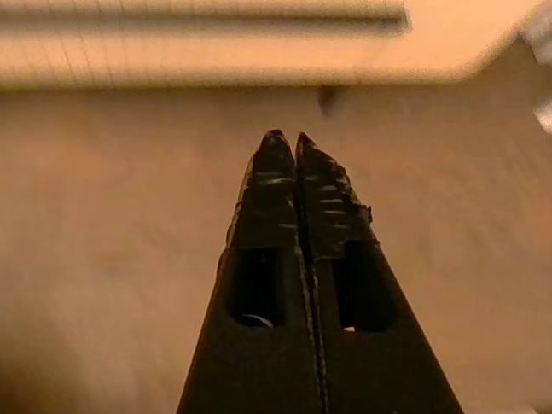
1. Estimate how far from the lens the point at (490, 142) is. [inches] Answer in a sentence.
From the lens, the point at (490, 142) is about 32.3 in away.
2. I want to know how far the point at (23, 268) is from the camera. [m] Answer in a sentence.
The distance from the camera to the point at (23, 268) is 0.692 m.
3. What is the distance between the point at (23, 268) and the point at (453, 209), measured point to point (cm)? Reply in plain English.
Straight-line distance, the point at (23, 268) to the point at (453, 209): 58.3 cm.
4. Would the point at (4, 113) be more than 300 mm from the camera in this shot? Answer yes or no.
Yes.
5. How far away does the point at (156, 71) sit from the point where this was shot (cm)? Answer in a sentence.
The depth of the point at (156, 71) is 62.2 cm.
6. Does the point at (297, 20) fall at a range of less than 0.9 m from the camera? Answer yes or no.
Yes.
